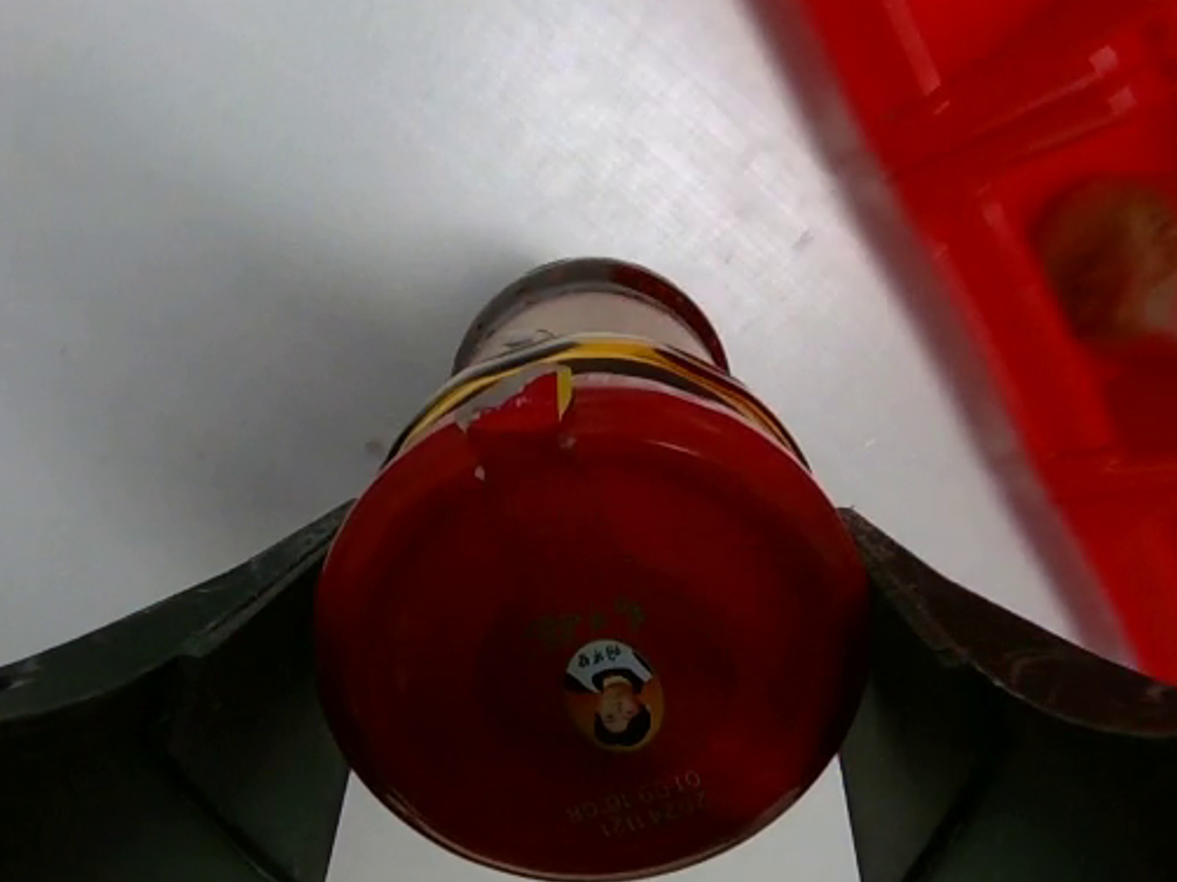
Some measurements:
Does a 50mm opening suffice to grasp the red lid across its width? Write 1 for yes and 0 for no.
0
